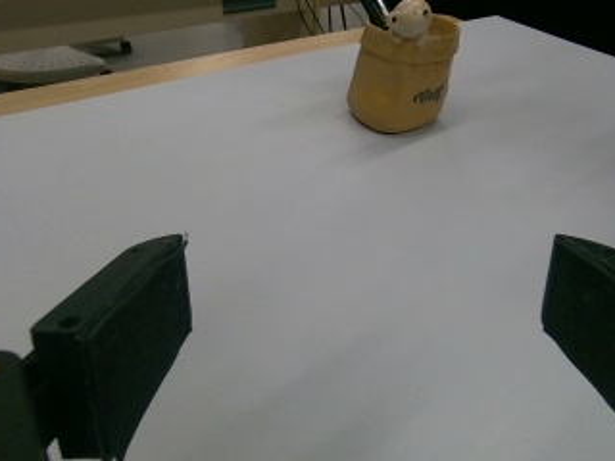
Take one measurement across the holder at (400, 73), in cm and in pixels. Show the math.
Actual size ≈ 7.7 cm
Edge pixels: (357, 60), (448, 82)
Size in pixels = √((448 − 357)² + (82 − 60)²) = 94 px
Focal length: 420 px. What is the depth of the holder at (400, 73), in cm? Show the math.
Distance from the camera = focal length × actual size / size in pixels = 420 × 7.7 / 94 = 34.4 cm
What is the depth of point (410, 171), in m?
0.311
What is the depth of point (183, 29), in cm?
223.8
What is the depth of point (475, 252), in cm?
25.2
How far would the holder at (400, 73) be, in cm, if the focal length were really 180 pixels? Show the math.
Distance from the camera = focal length × actual size / size in pixels = 180 × 7.7 / 94 = 14.7 cm
